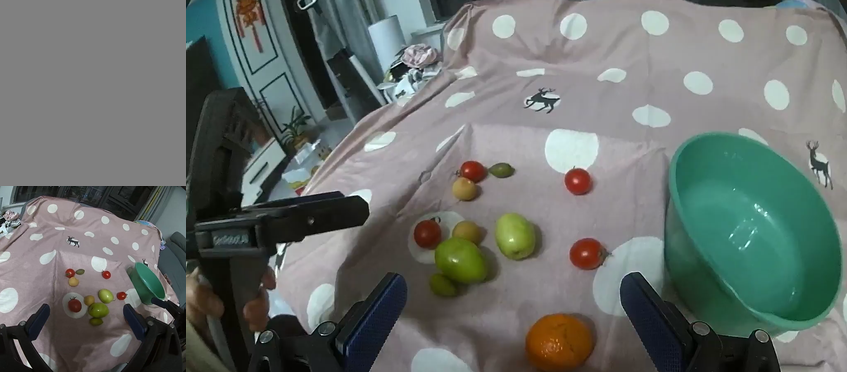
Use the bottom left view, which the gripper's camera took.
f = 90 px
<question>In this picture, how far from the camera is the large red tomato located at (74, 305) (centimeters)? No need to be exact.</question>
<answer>It's about 19 centimeters away.</answer>
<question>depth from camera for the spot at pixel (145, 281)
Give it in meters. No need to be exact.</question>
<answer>Its depth is about 0.42 meters.</answer>
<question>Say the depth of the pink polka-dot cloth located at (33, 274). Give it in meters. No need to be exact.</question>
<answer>Estimated at 0.21 meters.</answer>
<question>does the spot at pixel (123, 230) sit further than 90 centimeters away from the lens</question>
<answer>No</answer>
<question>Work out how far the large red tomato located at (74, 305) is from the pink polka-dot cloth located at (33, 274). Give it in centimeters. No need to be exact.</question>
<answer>approx 15 centimeters</answer>
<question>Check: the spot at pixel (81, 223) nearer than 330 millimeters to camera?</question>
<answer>No</answer>
